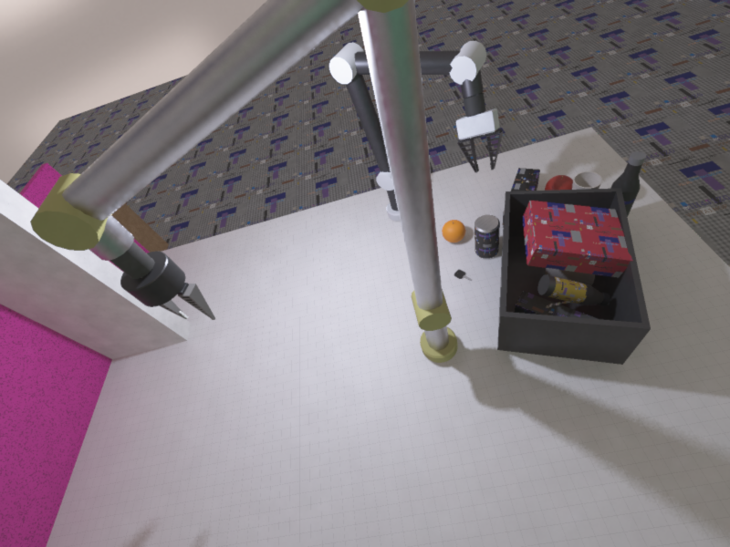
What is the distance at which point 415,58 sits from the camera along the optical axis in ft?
1.188

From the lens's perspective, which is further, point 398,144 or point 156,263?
point 156,263

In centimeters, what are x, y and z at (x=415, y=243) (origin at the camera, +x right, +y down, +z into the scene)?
(8.1, -4.7, 56.9)

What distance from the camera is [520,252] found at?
1020mm

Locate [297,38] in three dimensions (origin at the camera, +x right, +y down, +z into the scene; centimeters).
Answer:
(-6.2, -21.7, 32.9)

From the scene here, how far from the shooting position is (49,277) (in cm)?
86.1

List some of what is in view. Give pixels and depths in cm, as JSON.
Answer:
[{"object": "box", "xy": [575, 239], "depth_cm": 78.4}, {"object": "bottle", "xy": [571, 291], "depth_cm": 79.4}, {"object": "can", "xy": [486, 236], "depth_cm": 96.1}]

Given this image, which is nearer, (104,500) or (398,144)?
(398,144)

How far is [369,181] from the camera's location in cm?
236.2

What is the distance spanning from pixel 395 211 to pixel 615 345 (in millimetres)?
725

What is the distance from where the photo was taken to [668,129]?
1.955m

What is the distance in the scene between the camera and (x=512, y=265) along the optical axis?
1.003 metres

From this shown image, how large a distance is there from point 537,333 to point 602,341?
121mm

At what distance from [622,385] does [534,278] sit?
1.035 ft

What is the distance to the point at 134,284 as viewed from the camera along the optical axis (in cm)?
55.5

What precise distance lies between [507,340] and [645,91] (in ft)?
7.626

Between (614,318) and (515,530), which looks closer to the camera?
(515,530)

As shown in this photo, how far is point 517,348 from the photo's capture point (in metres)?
0.845
